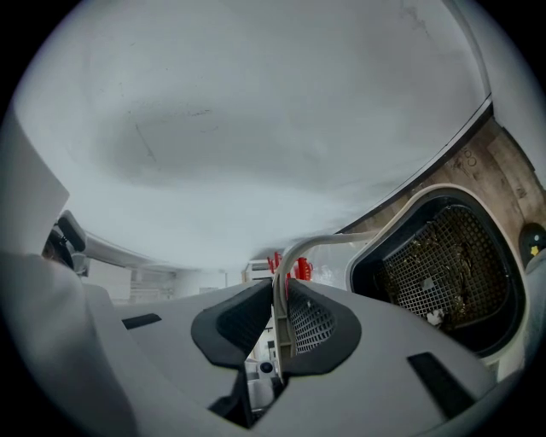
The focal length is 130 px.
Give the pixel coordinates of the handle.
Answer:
(324, 241)

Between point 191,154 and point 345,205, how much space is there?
49.6cm

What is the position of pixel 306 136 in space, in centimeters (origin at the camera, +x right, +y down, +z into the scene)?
(5.1, -13.3, 19.2)

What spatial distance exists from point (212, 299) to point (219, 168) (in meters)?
0.233

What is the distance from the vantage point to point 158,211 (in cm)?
34.0

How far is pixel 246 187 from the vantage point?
0.303m

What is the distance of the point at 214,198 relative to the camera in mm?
327

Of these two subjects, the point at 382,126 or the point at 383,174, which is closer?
the point at 382,126

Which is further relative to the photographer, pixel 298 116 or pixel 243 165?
pixel 243 165

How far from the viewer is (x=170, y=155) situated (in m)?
0.179

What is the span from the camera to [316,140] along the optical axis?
19.9 cm

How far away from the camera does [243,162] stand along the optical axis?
0.757 feet

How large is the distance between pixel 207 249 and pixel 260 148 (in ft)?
2.573

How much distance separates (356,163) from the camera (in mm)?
257

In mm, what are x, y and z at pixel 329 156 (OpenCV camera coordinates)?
(109, -122, 236)

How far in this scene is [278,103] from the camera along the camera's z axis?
0.451ft

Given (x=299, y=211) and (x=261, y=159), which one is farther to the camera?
(x=299, y=211)

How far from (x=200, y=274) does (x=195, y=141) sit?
3047 mm
